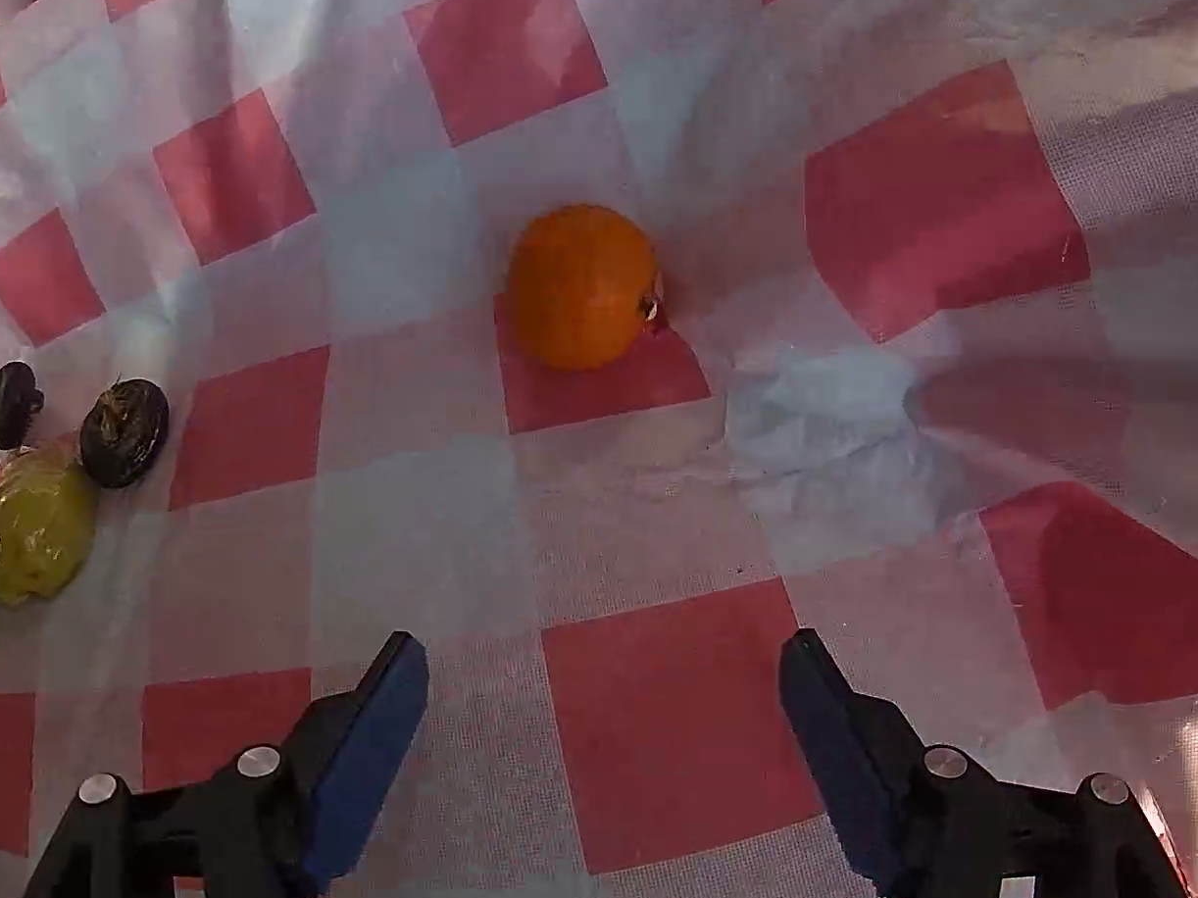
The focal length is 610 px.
For the orange @ (583, 270) to get to the dark round fruit @ (125, 424), it must be dragged across the image to the left.
The orange @ (583, 270) is the target; the vertical direction the dark round fruit @ (125, 424) needs to travel in the image is up.
